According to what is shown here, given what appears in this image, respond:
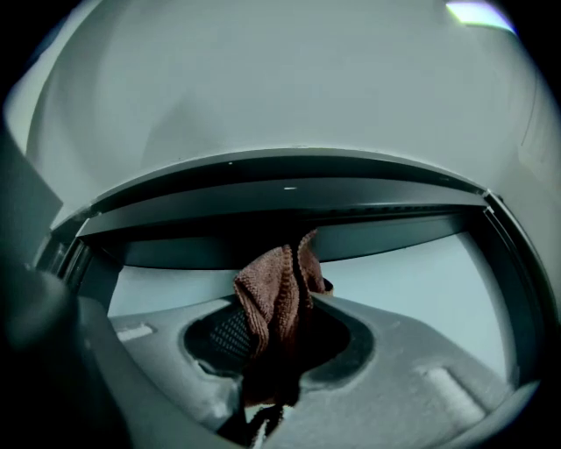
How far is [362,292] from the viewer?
4.72 inches

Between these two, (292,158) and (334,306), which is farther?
(292,158)

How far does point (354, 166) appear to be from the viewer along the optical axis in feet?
0.379

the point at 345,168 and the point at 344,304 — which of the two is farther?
the point at 345,168

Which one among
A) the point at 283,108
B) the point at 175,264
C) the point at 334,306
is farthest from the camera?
the point at 175,264

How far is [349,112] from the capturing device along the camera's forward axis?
10.9 centimetres

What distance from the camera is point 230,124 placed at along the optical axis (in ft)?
0.378

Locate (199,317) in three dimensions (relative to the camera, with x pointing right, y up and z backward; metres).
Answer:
(-0.041, -0.047, -0.051)

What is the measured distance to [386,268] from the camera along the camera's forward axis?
13.5cm

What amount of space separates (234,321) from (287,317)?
33 mm

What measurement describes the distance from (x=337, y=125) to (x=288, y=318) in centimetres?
18.4

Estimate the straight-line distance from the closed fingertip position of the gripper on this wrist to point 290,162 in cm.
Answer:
10.9

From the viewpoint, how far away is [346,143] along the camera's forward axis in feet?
0.435

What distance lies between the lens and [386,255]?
0.480 ft

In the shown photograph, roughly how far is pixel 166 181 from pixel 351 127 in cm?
21.5

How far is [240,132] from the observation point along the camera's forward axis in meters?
0.122

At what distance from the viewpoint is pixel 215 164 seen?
0.356ft

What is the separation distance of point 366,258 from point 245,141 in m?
0.197

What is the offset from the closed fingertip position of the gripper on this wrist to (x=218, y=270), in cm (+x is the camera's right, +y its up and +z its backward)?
(-6.6, -0.1, -3.2)

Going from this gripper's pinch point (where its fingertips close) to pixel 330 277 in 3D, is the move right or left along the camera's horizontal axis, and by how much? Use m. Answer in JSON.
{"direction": "right", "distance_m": 0.059}

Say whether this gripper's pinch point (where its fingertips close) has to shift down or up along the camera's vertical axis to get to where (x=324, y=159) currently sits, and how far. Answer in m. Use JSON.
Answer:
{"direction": "up", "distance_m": 0.112}

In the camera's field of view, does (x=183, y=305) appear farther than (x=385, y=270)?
No

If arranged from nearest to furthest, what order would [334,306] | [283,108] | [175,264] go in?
[334,306], [283,108], [175,264]

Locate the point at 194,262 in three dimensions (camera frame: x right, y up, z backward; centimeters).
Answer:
(-10.1, -4.5, -13.3)

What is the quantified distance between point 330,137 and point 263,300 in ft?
0.551

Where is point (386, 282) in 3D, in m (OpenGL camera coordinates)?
(0.122, -0.069, -0.124)

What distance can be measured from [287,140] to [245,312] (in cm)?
16.0
